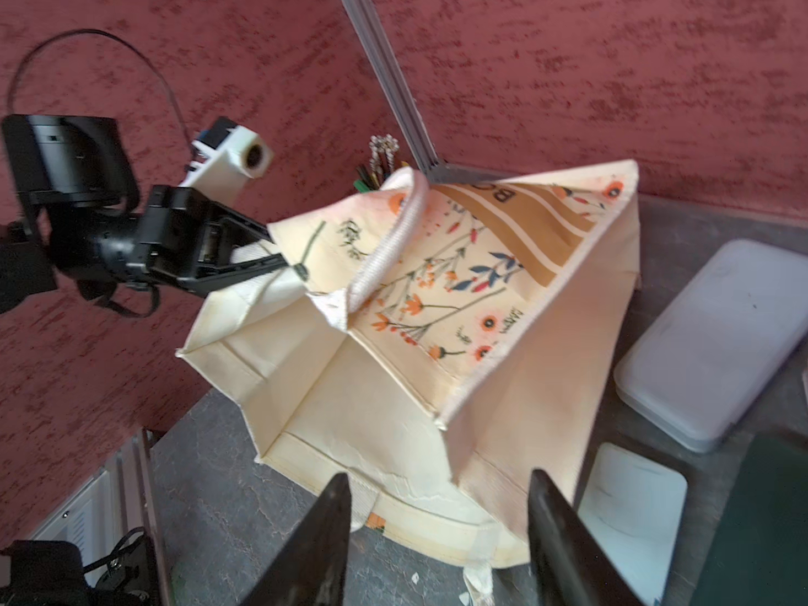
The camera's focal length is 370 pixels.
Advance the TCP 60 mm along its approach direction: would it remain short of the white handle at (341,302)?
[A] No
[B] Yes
[B] Yes

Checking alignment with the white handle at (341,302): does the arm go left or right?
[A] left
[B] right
[A] left

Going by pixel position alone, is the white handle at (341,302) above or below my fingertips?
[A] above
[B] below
[A] above

